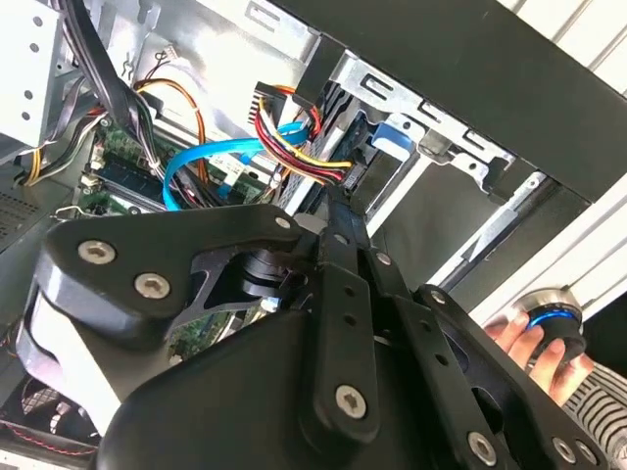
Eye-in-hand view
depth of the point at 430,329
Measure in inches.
3.7
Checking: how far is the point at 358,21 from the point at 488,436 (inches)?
4.8
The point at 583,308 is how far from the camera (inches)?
16.9
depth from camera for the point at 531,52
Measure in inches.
5.2
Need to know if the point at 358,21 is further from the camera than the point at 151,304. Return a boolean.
True
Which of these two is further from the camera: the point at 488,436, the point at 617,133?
point at 617,133
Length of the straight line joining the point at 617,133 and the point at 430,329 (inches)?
4.7
